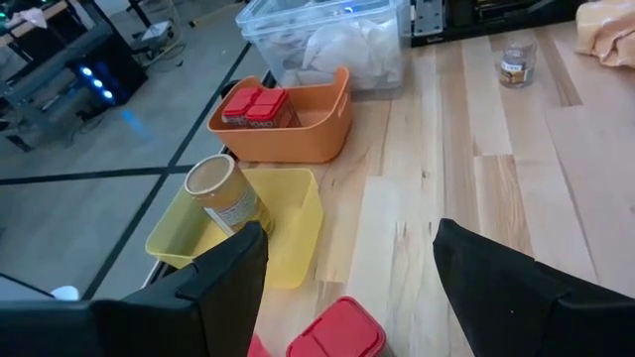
end effector tip to the orange tray @ 312,143 distance: 33.9 cm
the lid @ 344,333 distance from fingertips: 15.0 cm
